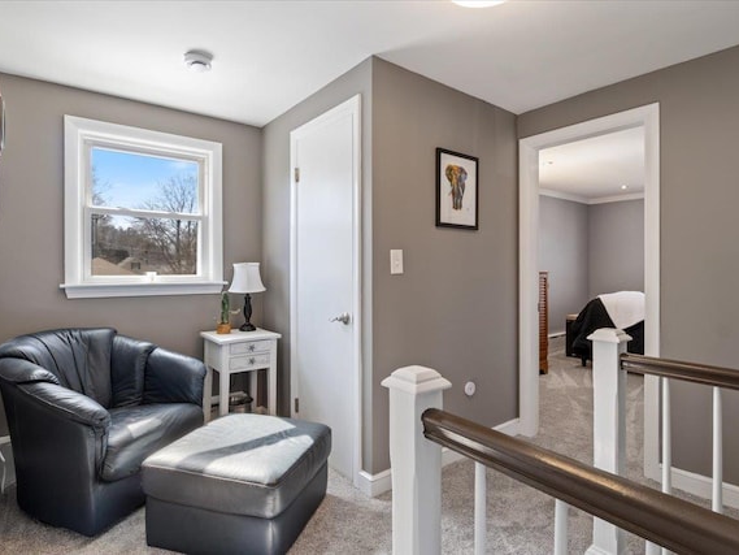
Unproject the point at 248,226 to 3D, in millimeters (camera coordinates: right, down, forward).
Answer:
(-937, -393, 3458)

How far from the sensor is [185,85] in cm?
270

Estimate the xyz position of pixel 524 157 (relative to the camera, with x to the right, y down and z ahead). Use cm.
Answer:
(111, -86, 320)

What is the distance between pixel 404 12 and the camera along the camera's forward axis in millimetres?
1964

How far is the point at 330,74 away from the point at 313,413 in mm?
2070

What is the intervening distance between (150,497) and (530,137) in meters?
3.09

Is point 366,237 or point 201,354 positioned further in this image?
point 201,354

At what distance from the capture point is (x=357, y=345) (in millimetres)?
2445

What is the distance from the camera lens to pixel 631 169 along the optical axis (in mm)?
5462

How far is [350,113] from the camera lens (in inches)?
98.0

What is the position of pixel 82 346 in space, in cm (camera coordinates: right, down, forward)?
(-165, 40, 256)

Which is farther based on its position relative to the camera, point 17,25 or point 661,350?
point 661,350

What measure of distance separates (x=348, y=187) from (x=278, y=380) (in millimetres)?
1564

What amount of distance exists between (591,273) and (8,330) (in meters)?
8.13

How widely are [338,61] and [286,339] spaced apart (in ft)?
6.00

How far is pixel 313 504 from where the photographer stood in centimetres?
213

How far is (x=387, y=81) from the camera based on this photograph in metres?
2.41

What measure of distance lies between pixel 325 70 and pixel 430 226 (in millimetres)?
1068

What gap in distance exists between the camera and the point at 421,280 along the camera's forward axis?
2596 mm

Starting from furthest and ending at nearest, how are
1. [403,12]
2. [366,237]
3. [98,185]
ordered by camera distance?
[98,185], [366,237], [403,12]

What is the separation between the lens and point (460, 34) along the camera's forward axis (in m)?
2.16

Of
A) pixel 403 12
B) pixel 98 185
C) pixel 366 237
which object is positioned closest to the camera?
pixel 403 12
